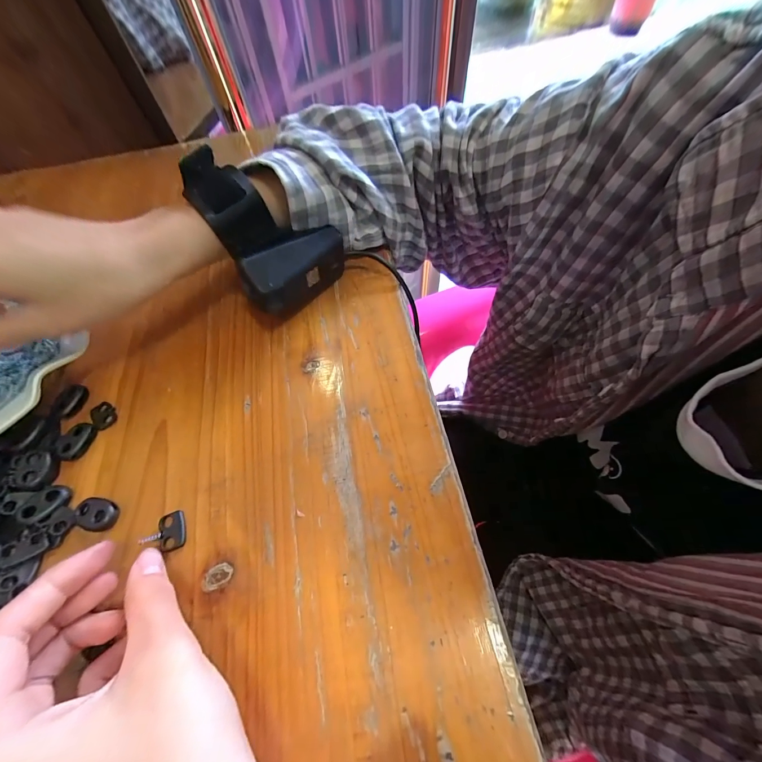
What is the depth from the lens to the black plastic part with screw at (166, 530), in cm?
16.1
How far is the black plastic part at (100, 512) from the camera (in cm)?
16.7
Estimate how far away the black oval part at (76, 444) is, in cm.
18.7
